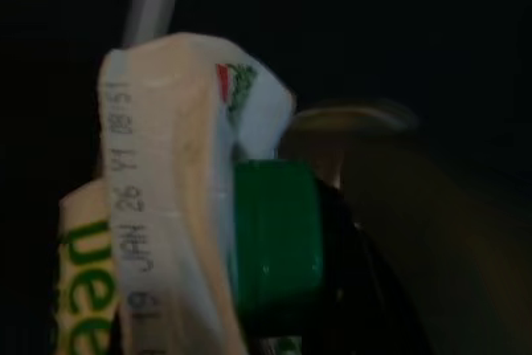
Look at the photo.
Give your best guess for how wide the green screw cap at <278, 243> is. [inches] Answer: My estimate is 0.5 inches.
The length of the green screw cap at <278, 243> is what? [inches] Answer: I'd say 1.0 inches.
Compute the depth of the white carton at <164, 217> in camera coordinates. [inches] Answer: Maybe 2.9 inches.
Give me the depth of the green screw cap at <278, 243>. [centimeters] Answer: Roughly 7.7 centimeters.
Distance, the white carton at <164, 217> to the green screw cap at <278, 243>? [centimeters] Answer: Approximately 1.7 centimeters.
